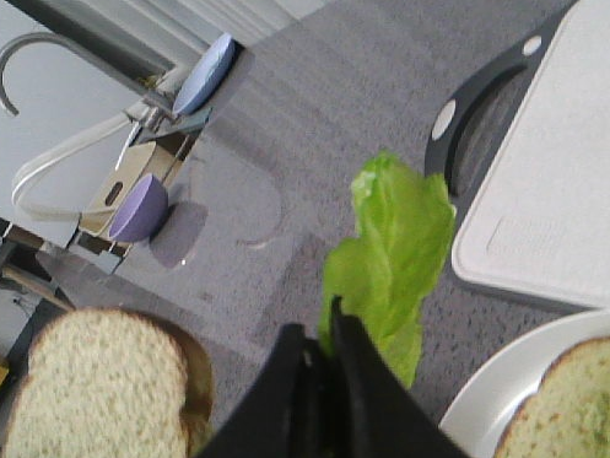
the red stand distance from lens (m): Not in this picture.
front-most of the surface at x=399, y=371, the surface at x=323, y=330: surface at x=323, y=330
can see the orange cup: No.
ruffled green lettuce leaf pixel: x=395, y=253
